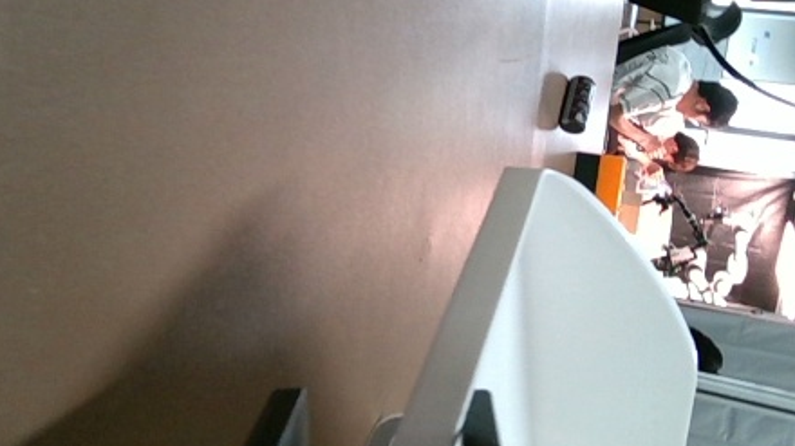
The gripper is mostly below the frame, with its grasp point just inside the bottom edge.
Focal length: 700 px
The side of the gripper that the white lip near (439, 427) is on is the right.
